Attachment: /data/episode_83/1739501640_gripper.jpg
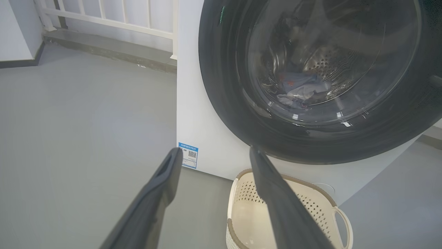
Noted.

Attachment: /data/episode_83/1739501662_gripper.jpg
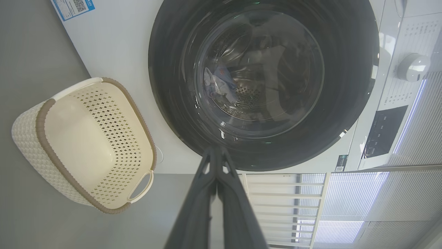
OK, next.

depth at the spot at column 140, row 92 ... 45cm
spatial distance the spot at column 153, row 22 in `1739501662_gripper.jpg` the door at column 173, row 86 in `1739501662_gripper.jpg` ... 14cm
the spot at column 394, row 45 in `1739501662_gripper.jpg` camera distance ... 30cm
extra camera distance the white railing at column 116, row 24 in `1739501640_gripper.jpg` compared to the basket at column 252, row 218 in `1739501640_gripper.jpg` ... 54cm
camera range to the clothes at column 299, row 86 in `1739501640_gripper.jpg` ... 43cm
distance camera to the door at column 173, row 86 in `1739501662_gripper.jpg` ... 39cm
